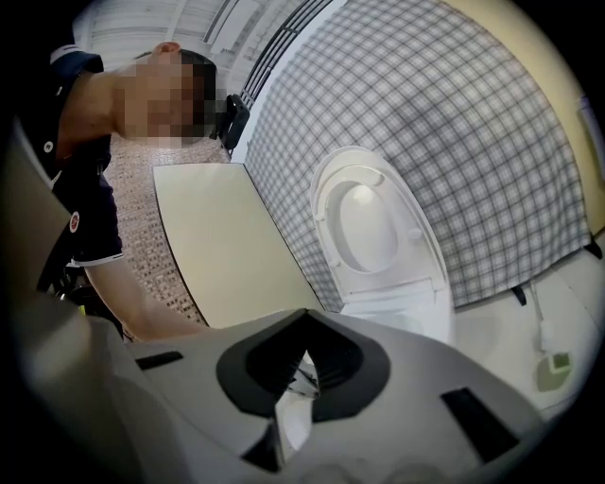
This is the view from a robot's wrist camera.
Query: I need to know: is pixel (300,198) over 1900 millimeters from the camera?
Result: No.
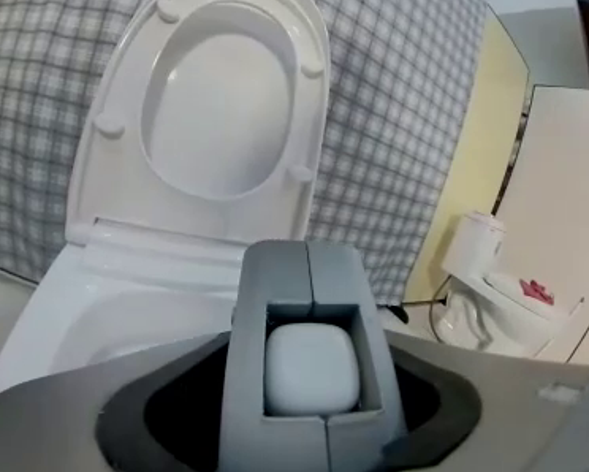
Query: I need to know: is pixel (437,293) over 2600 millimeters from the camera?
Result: No.
